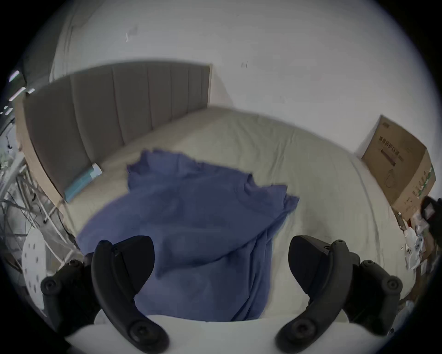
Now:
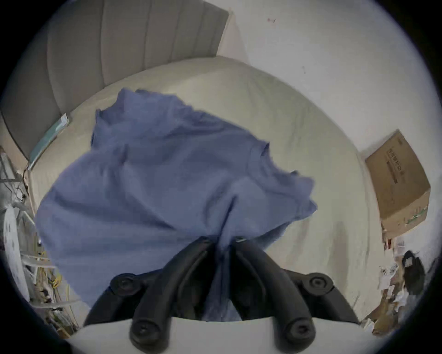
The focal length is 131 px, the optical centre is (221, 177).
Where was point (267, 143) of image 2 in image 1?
[249, 174]
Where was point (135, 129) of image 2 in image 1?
[160, 177]
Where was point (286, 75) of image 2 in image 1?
[268, 110]
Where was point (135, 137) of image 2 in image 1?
[161, 182]
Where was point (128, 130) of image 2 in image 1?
[155, 178]
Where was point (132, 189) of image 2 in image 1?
[165, 212]
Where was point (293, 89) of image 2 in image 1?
[277, 120]
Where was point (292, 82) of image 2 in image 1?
[274, 114]
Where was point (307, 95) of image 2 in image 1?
[290, 121]
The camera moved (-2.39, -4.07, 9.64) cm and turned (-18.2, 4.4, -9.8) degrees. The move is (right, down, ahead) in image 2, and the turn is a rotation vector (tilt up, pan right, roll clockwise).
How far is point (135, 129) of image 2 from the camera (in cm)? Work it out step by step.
Same point in image 1: (160, 177)
Lens distortion: too large to triangulate
Estimated depth ≈ 17.0 cm
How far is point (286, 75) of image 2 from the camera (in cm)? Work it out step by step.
Same point in image 1: (268, 110)
Lens distortion: too large to triangulate
Estimated depth ≈ 64.3 cm
